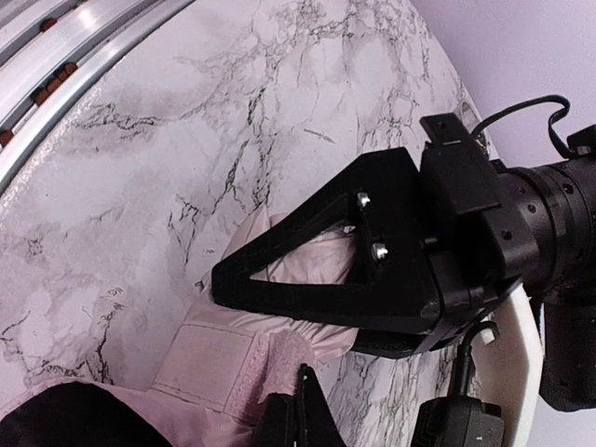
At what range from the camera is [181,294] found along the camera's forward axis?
0.138 m

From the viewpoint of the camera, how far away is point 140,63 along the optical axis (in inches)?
5.32

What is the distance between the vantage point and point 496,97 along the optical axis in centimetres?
54.7

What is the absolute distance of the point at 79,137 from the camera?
11.5 centimetres

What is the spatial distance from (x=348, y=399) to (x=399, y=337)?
0.370ft

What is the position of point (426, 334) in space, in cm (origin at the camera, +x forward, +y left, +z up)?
(9.9, -4.7, -3.9)

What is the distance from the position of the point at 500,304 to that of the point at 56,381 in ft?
0.553

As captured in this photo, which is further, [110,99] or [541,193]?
[110,99]

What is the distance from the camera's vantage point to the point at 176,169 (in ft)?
0.473

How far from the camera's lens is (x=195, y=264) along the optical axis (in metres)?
0.144

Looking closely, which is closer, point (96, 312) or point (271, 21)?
point (96, 312)

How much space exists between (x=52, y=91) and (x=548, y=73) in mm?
740

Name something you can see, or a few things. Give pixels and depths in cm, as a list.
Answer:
- pink closure strap (224, 368): 9.5 cm

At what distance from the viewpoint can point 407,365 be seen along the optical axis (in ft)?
0.824

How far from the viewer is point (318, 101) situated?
0.218 metres

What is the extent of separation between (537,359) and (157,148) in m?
0.173

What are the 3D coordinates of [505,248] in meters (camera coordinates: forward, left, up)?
(0.070, -0.055, -0.007)

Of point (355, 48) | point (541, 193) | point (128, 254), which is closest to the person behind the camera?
point (541, 193)
